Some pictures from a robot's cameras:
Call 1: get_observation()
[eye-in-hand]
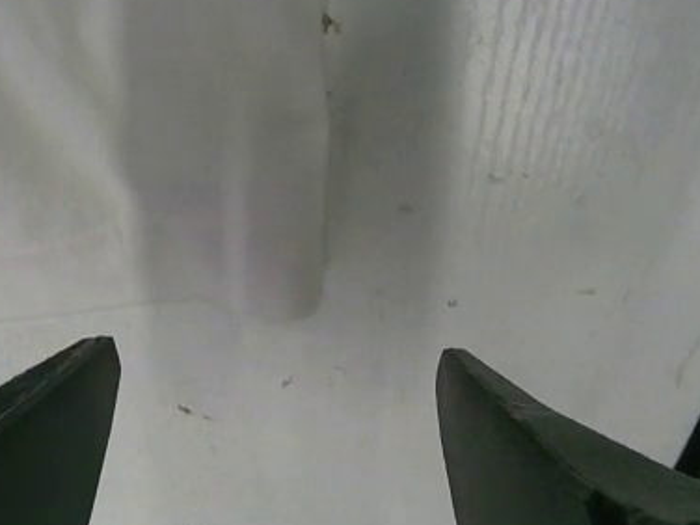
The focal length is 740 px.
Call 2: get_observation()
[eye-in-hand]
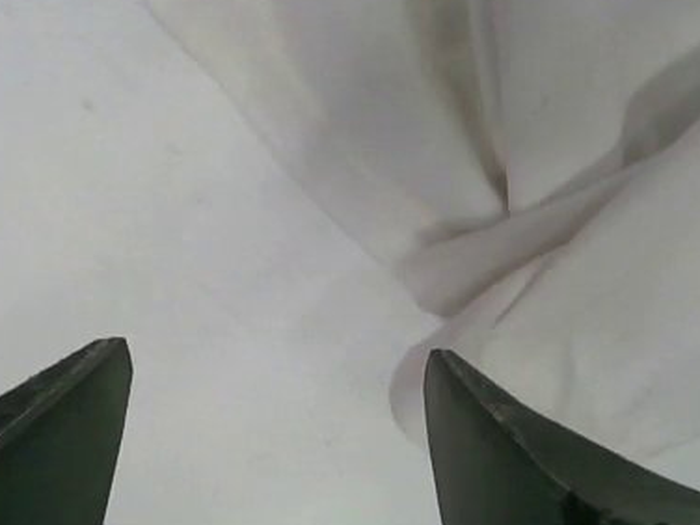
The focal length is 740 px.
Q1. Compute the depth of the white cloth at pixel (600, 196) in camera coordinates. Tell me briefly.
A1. Estimated at 20.5 cm.

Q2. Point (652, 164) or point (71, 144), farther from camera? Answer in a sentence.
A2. It's point (71, 144).

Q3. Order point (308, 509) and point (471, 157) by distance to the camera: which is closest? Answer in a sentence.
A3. Point (471, 157) is nearer.

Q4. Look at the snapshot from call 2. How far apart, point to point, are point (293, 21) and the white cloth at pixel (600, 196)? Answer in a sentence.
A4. They're about 9.5 cm apart.

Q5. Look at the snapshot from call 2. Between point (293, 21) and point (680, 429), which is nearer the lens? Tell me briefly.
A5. Closer: point (293, 21)

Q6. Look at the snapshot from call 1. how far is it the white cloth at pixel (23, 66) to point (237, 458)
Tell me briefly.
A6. Approximately 12.2 cm.

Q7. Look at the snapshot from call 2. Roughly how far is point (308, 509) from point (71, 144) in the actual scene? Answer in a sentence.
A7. They're about 17.8 cm apart.

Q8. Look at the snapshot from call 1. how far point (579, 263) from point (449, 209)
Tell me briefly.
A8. ~3.6 cm

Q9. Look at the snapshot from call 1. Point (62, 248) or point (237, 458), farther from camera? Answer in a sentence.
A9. The more distant is point (237, 458).

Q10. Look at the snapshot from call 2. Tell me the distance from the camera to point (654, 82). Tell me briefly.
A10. Roughly 18.6 cm from the viewpoint.

